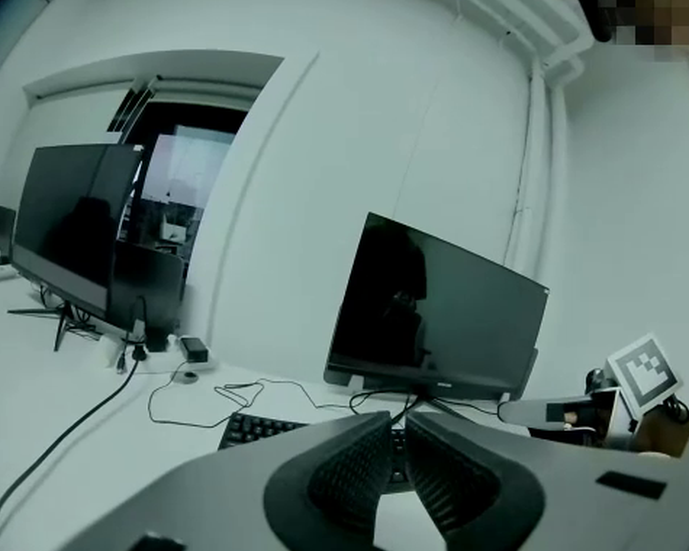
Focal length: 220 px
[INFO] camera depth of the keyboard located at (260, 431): 12.3 in
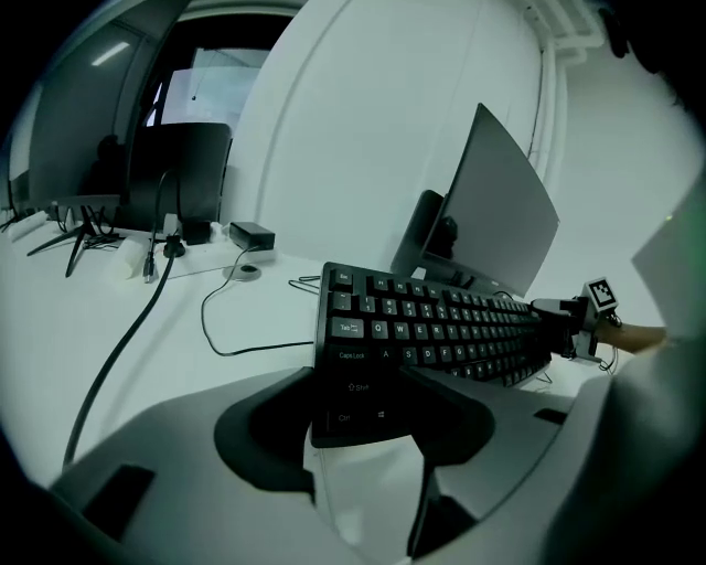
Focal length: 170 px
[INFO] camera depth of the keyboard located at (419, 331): 4.2 in
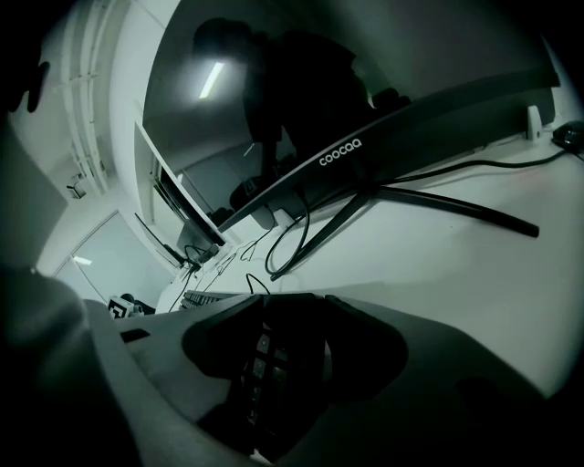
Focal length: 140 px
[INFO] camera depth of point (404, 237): 4.9 in
